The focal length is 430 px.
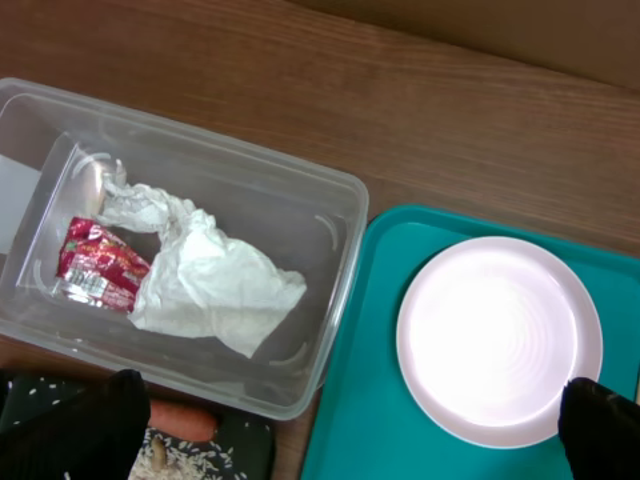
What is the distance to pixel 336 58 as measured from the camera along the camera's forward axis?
45.9cm

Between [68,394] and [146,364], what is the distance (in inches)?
3.53

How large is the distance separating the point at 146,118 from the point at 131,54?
17.4 centimetres

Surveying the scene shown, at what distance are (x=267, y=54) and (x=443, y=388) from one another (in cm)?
38.2

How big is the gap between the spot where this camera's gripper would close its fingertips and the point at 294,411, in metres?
0.228

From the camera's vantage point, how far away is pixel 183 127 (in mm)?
347

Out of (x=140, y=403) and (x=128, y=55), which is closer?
(x=140, y=403)

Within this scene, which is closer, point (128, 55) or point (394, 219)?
point (394, 219)

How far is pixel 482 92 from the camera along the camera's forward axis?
0.441 meters

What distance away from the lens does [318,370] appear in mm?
311

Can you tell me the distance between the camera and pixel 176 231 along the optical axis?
0.386 meters

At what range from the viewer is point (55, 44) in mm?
486

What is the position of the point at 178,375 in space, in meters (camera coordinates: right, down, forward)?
(-0.118, 0.114, 0.375)

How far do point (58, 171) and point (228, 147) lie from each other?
0.208 m

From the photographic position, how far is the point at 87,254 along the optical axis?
395mm

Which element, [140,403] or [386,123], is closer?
[140,403]

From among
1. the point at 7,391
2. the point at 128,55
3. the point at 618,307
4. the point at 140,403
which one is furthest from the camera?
the point at 128,55

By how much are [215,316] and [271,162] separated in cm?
14.5

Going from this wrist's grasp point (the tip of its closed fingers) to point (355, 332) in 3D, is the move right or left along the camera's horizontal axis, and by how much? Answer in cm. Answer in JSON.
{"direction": "right", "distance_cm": 2.7}

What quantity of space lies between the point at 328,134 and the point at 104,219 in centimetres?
22.7

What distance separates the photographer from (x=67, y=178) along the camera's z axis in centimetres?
44.5

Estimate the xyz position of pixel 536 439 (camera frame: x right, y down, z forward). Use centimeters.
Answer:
(19.2, 17.6, 36.5)

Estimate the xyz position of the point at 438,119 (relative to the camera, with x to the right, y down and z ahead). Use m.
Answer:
(0.123, -0.125, 0.440)

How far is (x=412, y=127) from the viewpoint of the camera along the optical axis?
1.445 feet

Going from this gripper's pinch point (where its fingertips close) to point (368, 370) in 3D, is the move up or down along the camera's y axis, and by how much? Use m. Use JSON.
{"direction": "down", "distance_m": 0.087}

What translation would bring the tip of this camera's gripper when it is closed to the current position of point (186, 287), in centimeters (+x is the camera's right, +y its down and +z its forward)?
(-12.0, 0.6, 28.3)

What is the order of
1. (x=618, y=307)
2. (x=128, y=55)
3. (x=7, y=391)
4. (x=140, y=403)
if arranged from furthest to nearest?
(x=128, y=55), (x=7, y=391), (x=618, y=307), (x=140, y=403)
